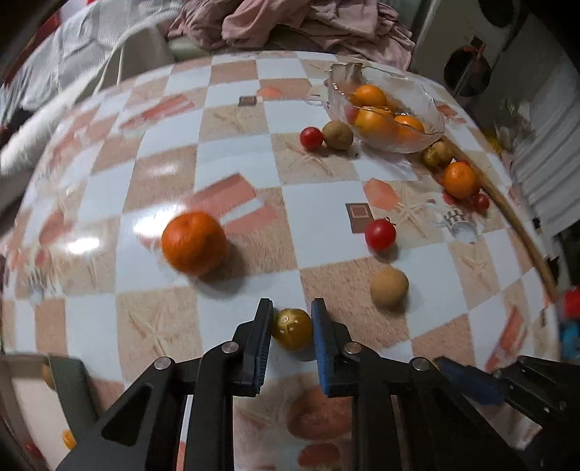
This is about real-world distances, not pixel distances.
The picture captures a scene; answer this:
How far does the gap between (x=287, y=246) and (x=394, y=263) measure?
3.03 inches

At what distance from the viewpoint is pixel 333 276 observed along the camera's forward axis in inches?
5.48

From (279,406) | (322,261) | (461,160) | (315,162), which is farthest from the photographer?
(461,160)

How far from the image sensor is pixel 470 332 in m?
0.13

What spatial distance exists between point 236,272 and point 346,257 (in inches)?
2.82

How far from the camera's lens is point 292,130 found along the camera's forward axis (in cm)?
18.8

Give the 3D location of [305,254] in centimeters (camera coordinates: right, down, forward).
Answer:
(0.8, 0.4, 14.3)

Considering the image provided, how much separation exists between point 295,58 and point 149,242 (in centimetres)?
32.8

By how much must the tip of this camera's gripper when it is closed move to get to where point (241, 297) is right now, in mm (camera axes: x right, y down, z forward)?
(-30, -5, -1)

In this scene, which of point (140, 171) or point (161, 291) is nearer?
point (161, 291)

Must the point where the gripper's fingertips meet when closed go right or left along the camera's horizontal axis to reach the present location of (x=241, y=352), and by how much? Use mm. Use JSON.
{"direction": "left", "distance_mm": 19}

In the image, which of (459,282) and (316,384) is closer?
(316,384)

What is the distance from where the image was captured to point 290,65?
24.4 cm

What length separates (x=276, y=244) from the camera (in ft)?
0.47

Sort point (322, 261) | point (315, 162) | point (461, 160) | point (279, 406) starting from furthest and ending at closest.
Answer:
point (461, 160) → point (315, 162) → point (322, 261) → point (279, 406)

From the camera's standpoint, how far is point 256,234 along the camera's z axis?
0.477ft

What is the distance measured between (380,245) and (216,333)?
0.12 meters

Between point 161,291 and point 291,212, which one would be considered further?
point 291,212

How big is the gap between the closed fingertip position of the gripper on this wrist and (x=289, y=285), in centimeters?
1.3

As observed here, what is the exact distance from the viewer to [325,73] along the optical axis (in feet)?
0.81

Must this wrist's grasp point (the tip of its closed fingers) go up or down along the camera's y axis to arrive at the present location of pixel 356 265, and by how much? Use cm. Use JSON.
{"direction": "up", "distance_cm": 2.3}

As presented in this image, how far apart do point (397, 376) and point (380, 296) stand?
0.06 m

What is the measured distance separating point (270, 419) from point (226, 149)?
202 mm

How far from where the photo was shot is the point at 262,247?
142 mm

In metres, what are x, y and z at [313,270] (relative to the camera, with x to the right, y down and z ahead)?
(0.013, 0.014, 0.140)

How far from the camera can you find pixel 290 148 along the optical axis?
0.583ft

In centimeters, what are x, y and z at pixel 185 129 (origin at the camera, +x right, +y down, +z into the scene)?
(-10.5, -11.6, 18.0)
